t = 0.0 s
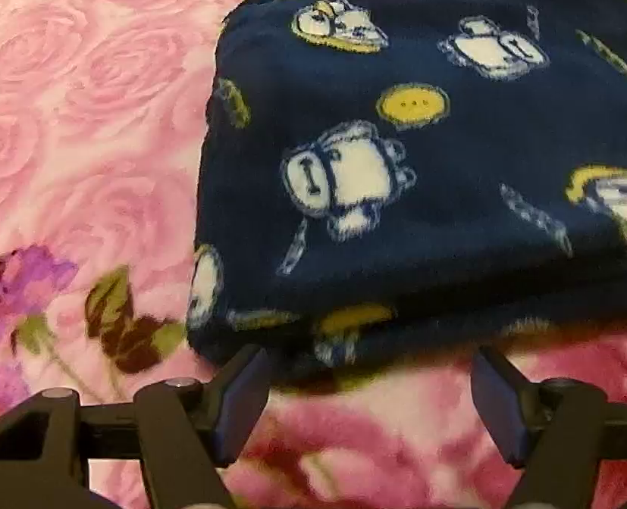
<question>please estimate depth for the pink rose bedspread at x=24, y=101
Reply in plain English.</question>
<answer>The range from the camera to the pink rose bedspread at x=24, y=101 is 14.0 inches.</answer>
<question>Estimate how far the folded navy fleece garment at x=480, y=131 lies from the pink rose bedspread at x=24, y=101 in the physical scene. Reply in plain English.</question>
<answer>The distance from the pink rose bedspread at x=24, y=101 to the folded navy fleece garment at x=480, y=131 is 12.2 inches.</answer>
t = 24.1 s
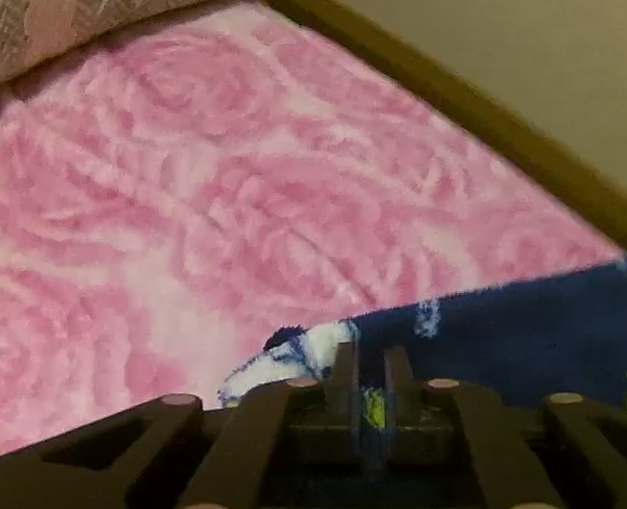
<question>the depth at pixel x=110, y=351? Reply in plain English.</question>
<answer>Looking through the camera, pixel x=110, y=351 is about 9.1 inches away.</answer>
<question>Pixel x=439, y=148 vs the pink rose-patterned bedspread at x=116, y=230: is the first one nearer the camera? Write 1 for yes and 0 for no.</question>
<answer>0</answer>
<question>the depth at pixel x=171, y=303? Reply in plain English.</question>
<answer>The distance from the camera to pixel x=171, y=303 is 9.8 inches.</answer>
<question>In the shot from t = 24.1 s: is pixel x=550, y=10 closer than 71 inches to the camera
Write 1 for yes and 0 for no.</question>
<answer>1</answer>
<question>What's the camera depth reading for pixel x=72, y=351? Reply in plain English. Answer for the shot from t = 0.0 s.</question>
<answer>The camera sees pixel x=72, y=351 at a depth of 9.4 inches.</answer>
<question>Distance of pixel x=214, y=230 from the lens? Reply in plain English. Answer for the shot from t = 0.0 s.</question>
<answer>Seen from the camera, pixel x=214, y=230 lies at a depth of 8.9 inches.</answer>
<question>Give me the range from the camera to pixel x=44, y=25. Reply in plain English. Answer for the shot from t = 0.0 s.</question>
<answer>By my estimate, pixel x=44, y=25 is 16.5 inches from the camera.</answer>
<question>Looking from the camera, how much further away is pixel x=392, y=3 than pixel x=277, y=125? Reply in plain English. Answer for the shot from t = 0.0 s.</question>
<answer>The depth of pixel x=392, y=3 minus the depth of pixel x=277, y=125 comes out to 2.0 inches.</answer>
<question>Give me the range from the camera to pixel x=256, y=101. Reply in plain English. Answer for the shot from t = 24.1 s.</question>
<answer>The estimated depth of pixel x=256, y=101 from the camera is 13.4 inches.</answer>
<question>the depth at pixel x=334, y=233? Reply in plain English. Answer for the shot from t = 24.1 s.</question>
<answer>The camera sees pixel x=334, y=233 at a depth of 11.2 inches.</answer>
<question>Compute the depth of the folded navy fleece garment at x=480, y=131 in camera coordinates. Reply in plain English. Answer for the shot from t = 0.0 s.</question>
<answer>The camera sees the folded navy fleece garment at x=480, y=131 at a depth of 9.3 inches.</answer>
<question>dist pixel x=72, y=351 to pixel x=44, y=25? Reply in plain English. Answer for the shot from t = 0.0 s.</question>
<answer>The actual distance between pixel x=72, y=351 and pixel x=44, y=25 is close to 12.7 inches.</answer>
